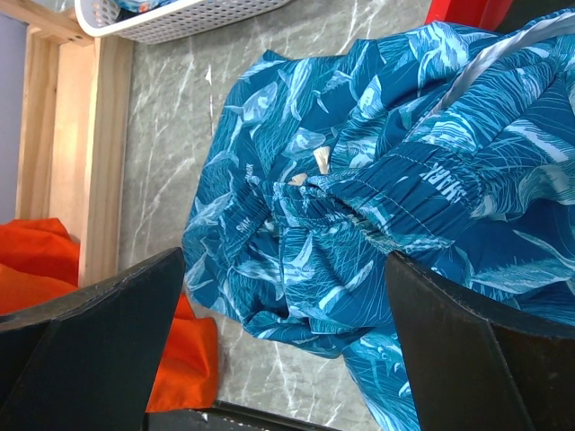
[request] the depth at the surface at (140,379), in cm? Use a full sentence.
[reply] The camera's distance to the surface at (140,379) comes out to 11.0 centimetres.
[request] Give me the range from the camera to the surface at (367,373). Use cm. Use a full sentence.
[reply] The surface at (367,373) appears at a camera distance of 23.1 centimetres.
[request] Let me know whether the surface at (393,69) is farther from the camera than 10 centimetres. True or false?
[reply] true
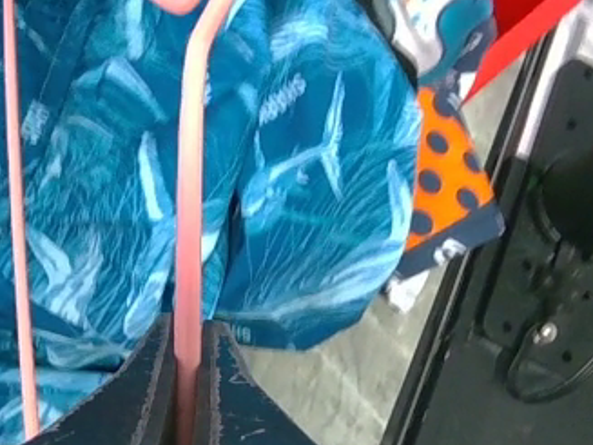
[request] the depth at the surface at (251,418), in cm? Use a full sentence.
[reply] The camera's distance to the surface at (251,418) comes out to 9.0 centimetres.
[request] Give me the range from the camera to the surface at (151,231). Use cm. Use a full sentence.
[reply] The surface at (151,231) appears at a camera distance of 26.8 centimetres.
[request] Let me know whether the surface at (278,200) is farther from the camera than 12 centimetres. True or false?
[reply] true
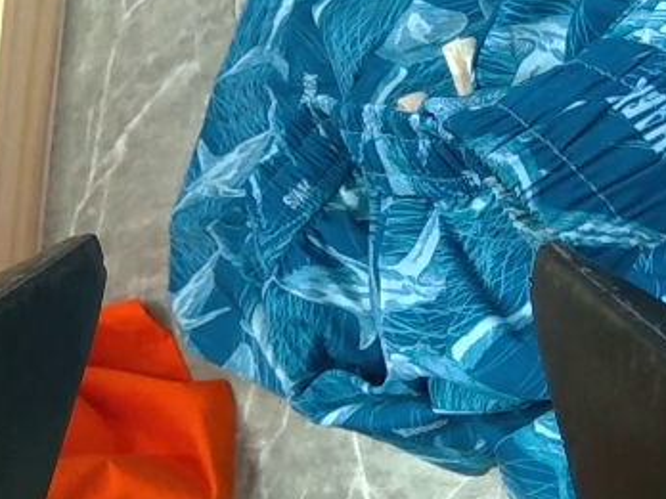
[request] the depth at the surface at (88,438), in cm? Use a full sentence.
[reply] The camera's distance to the surface at (88,438) comes out to 45.1 centimetres.
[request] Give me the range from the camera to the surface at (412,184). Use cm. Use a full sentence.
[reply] The surface at (412,184) appears at a camera distance of 29.0 centimetres.
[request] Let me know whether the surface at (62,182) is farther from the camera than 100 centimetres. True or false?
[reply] false
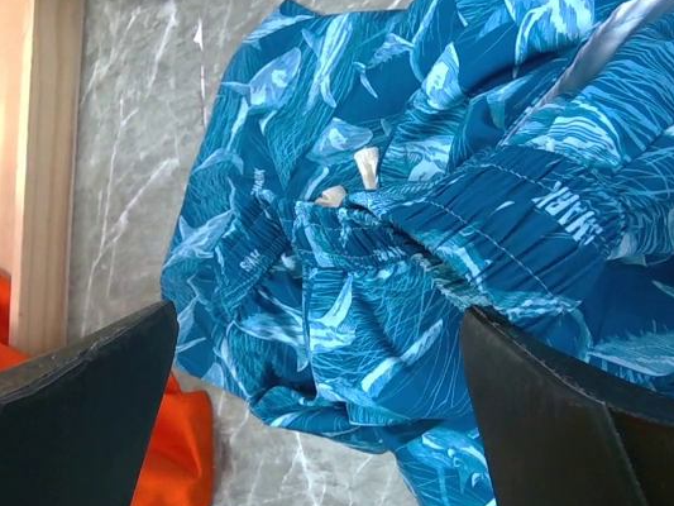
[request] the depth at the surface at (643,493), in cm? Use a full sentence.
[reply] The camera's distance to the surface at (643,493) comes out to 6.1 centimetres.
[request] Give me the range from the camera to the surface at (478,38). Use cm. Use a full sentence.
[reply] The surface at (478,38) appears at a camera distance of 22.5 centimetres.
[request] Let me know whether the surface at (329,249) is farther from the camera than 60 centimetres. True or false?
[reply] false
